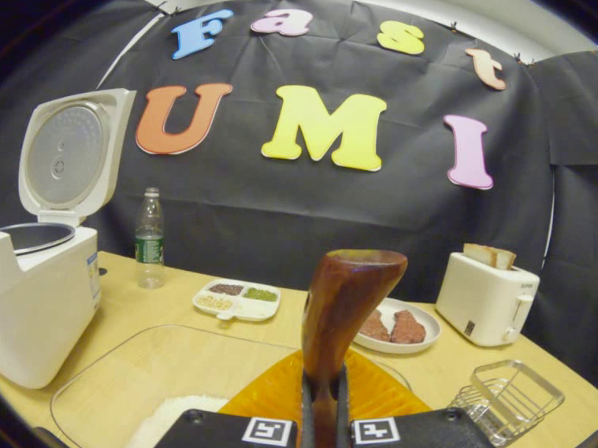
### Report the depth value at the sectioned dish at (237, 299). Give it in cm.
Approx. 44.6 centimeters.

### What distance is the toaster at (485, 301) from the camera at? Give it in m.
Approx. 0.330 meters.

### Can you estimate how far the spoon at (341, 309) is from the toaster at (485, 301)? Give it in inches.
Approx. 16.2 inches.

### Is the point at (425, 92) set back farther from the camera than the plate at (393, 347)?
Yes.

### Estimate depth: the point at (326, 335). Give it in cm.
Approx. 8.6 centimeters.

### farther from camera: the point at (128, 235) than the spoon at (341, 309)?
Yes.

